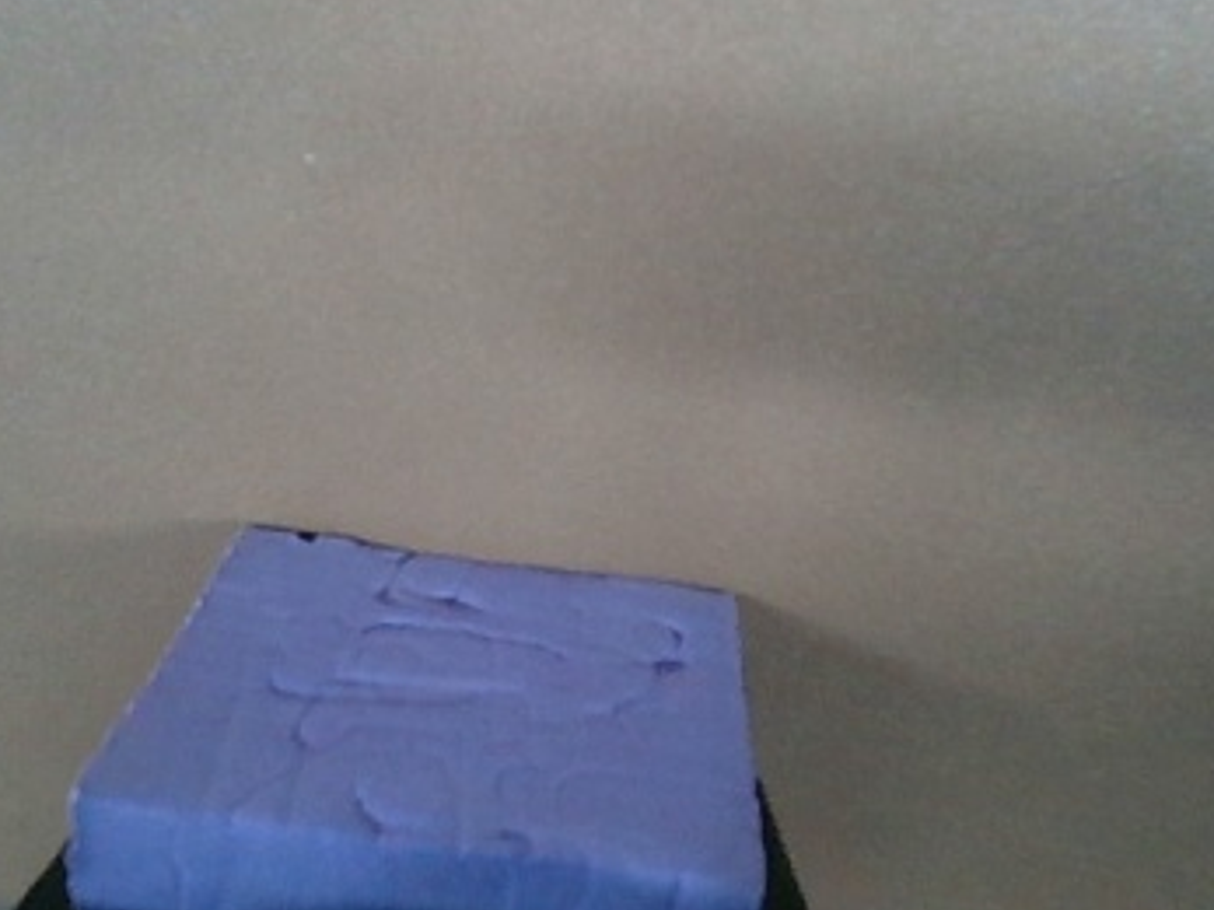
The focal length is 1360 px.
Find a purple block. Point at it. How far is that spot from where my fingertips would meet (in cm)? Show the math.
Where the fingertips would meet: at (436, 877), depth ≈ 16.4 cm
Purple block: at (421, 873), depth ≈ 11.7 cm
Ahead = object depth − fingertip depth = 11.7 − 16.4 = -4.7 cm
Right of the fingertips ≈ 0.2 cm
Down from the fingertips ≈ -1.8 cm
Straight-line distance = √(ahead² + right² + down²) = √((-4.7)² + 0.2² + (-1.8)²) = 5.0 cm
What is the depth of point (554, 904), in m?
0.117
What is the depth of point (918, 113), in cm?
15.0
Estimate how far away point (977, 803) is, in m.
0.175
